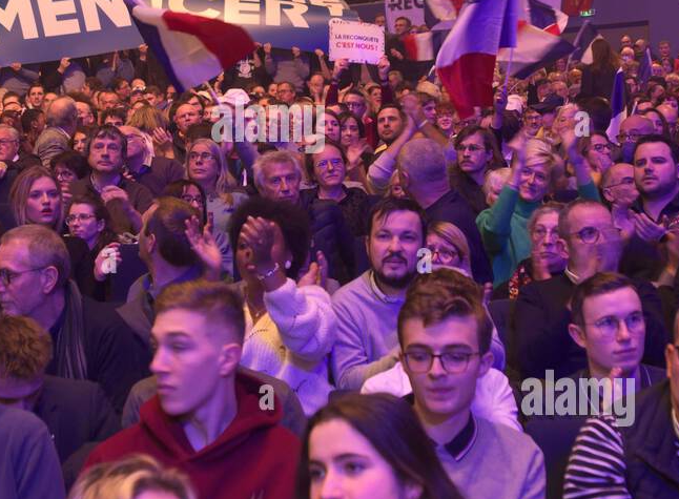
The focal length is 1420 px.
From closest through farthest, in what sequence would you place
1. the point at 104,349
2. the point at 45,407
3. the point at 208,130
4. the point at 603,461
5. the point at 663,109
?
1. the point at 603,461
2. the point at 45,407
3. the point at 104,349
4. the point at 208,130
5. the point at 663,109

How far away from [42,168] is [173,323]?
3.02m

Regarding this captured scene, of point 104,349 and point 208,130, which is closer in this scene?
point 104,349

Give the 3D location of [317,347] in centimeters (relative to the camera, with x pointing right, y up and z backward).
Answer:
(-7, -31, -459)

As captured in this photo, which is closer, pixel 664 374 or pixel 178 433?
pixel 178 433

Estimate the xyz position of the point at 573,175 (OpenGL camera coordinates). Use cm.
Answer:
(117, 37, -714)

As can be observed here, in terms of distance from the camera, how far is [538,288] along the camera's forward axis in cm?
527

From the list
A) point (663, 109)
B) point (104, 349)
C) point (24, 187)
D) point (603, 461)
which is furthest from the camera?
point (663, 109)

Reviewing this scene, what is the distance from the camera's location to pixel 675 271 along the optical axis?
5478 mm

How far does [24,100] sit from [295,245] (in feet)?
26.1

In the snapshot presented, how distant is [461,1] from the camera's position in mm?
13002

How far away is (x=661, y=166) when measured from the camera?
641 cm

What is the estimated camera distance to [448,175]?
7.14 metres

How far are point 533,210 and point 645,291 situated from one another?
1.34m

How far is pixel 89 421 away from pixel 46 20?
29.6 ft

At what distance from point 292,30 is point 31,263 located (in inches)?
326

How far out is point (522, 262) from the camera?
20.6 feet

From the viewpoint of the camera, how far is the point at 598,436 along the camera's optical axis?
137 inches

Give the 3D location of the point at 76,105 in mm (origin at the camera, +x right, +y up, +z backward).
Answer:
(-1750, 956, -9308)

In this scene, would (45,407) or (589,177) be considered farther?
(589,177)

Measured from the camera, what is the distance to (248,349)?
15.6 ft

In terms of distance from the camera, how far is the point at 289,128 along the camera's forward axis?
9730 millimetres

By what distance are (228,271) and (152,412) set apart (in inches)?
81.6
